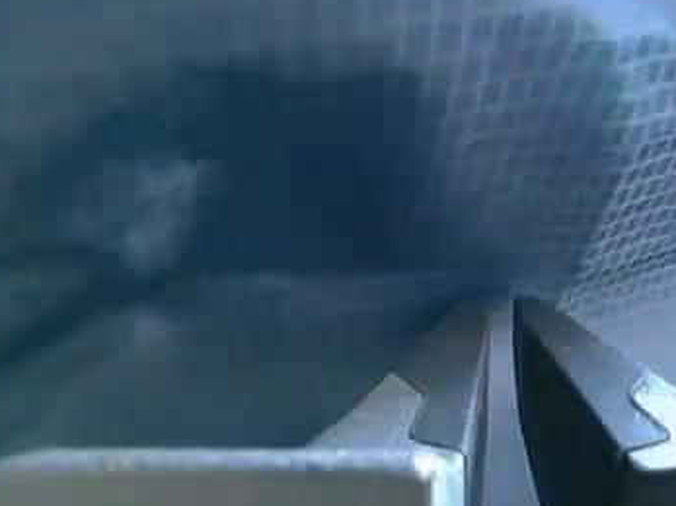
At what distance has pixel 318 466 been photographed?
0.035 meters

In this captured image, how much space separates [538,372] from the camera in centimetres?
8.2

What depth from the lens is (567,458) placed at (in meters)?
0.072

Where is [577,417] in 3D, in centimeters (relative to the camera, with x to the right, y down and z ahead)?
(2.7, 1.8, 6.8)

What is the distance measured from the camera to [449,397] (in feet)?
0.223

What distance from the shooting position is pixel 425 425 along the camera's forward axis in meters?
0.063

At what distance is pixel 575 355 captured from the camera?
76 mm

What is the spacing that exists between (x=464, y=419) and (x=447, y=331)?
0.92 inches

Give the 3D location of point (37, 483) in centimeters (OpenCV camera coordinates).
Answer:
(-1.6, 1.2, 3.8)

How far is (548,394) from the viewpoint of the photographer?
0.079 metres

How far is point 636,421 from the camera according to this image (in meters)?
0.060

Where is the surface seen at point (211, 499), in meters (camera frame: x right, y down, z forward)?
(-0.007, 0.013, 0.037)

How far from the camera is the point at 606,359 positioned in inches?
2.93
